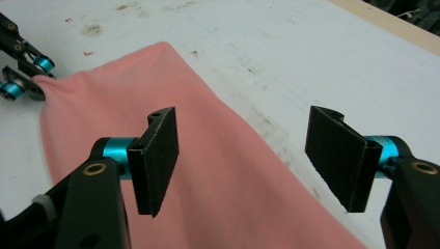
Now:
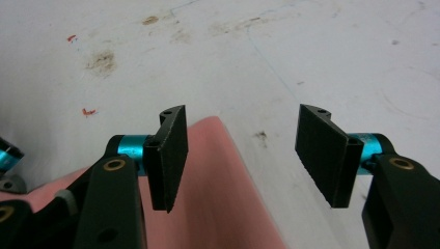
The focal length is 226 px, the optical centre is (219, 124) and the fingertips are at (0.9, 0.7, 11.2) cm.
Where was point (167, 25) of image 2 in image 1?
[133, 9]
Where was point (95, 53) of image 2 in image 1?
[87, 26]
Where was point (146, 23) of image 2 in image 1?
[119, 9]
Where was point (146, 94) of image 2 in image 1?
[124, 42]
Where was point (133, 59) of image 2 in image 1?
[113, 27]
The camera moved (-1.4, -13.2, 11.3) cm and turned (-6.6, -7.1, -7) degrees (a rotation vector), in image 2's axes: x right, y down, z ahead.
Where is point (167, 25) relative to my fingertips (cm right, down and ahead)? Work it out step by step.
In image 1: (133, 9)
Lens distortion: small
Without the rotation = (133, 9) rotated by (6.6, 7.1, 7) degrees = (175, -30)
Shift in y = -30 - 25 = -55 px
Pixels from centre = -30 - 124 = -154 px
Depth = (focal length * move down - pixels from centre * move ahead) / shift = (226 * (-13.2) - (-154) * 11.3) / (-55) = (-2983.2 - (-1740.2)) / (-55) = -1243 / (-55) = 22.6 cm
Right of the camera = (x - centre x) * depth / focal length = (167 - 219) * 22.6 / 226 = -5.2 cm
Down from the camera = (y - centre y) * depth / focal length = (25 - 124) * 22.6 / 226 = -9.9 cm
From the fingertips = (right, down, depth) - fingertips = (-5.2, -9.9, 22.6) - (0.9, 0.7, 11.2) = (-6.1, -10.6, 11.4) cm
If I closed now, would that point be between the fingertips? no
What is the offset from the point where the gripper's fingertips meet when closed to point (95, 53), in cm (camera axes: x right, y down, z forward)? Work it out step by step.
In image 1: (87, 26)
Lens distortion: small
Without the rotation = (87, 26) rotated by (6.6, 7.1, 7) degrees = (130, -14)
Shift in y = -14 - 53 = -67 px
Pixels from centre = -14 - 124 = -138 px
Depth = (focal length * move down - pixels from centre * move ahead) / shift = (226 * (-13.2) - (-138) * 11.3) / (-67) = (-2983.2 - (-1559.4)) / (-67) = -1423.8 / (-67) = 21.3 cm
Right of the camera = (x - centre x) * depth / focal length = (95 - 219) * 21.3 / 226 = -11.7 cm
Down from the camera = (y - centre y) * depth / focal length = (53 - 124) * 21.3 / 226 = -6.7 cm
From the fingertips = (right, down, depth) - fingertips = (-11.7, -6.7, 21.3) - (0.9, 0.7, 11.2) = (-12.6, -7.4, 10.1) cm
If I closed now, would that point be between the fingertips? no
